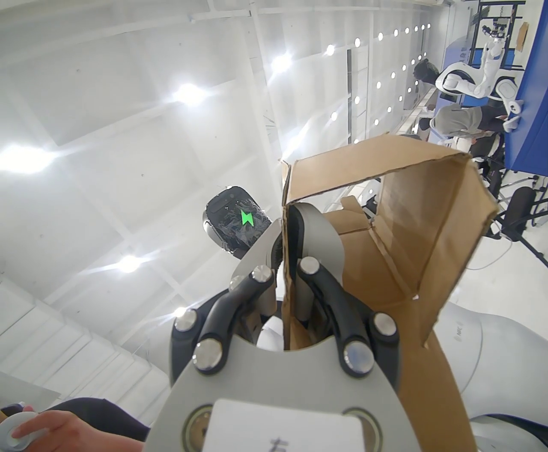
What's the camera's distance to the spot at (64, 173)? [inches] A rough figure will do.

88 in

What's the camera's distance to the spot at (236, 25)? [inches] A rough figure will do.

116 in

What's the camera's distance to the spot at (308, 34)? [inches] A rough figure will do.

152 in

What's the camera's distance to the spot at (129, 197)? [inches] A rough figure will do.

108 in

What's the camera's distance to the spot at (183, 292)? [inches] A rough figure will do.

141 in

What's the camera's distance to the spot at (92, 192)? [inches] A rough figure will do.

97 in

